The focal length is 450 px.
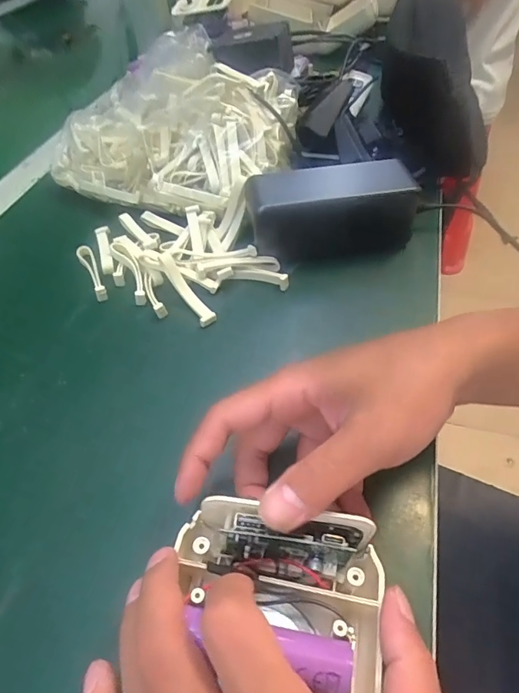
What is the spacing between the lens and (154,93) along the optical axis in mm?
440

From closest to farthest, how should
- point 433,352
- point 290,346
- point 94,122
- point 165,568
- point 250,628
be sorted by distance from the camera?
point 250,628 < point 165,568 < point 433,352 < point 290,346 < point 94,122

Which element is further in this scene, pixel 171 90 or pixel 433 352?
pixel 171 90

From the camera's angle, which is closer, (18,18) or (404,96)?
(404,96)

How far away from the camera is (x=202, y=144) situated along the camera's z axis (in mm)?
389

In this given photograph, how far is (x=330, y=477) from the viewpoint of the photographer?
0.181 meters

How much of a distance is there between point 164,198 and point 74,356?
0.163 metres

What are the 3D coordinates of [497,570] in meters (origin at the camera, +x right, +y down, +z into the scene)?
(0.196, 0.184, 0.369)

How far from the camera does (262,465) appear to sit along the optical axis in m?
0.237

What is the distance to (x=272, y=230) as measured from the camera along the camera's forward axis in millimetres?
343

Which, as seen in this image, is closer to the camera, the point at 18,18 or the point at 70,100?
the point at 18,18

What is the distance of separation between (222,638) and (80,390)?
195 mm

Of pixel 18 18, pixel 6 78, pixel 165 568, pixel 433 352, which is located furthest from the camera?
pixel 6 78

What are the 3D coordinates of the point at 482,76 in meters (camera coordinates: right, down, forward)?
(0.501, -0.606, 1.008)

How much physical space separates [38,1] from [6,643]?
117.4 centimetres

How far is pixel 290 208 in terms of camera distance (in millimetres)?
330

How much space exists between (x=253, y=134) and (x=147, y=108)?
138mm

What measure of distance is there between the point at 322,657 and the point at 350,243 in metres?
0.282

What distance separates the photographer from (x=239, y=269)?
34.7 centimetres

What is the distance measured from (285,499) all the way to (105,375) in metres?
0.171

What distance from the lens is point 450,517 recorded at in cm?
40.4

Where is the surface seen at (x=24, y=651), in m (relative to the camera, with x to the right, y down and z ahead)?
(-0.107, 0.139, 0.204)

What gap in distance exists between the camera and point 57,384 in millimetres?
294
